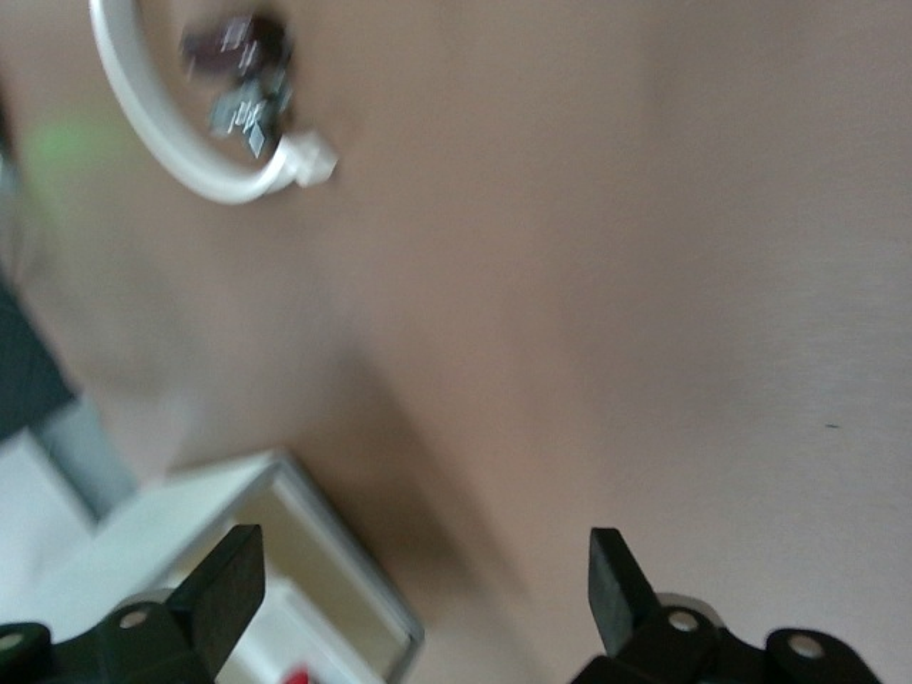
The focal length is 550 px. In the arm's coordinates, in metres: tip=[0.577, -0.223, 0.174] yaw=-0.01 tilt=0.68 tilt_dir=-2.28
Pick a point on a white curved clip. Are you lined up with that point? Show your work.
White curved clip: pixel (305, 160)
Going straight down, the gripper lands at: (593, 295)
Error right in the image ~ -0.171 m
Error up in the image ~ 0.056 m
Image right, in the arm's axes = (cos(yaw), sin(yaw)) = (cos(-0.01), sin(-0.01)) = (1.000, -0.010)
Image up, in the arm's axes = (-sin(yaw), cos(yaw)) = (0.010, 1.000)
Move = error right * image right + error up * image up = -0.171 * (1.000, -0.010) + 0.056 * (0.010, 1.000) = (-0.170, 0.058) m
Target = tip + move = (0.577, -0.223) + (-0.170, 0.058) = (0.407, -0.165) m
Distance to move = sqrt((-0.170)**2 + 0.058**2) = 0.180 m
Lined up (within 0.02 m)? 0.180 >= 0.02, so no
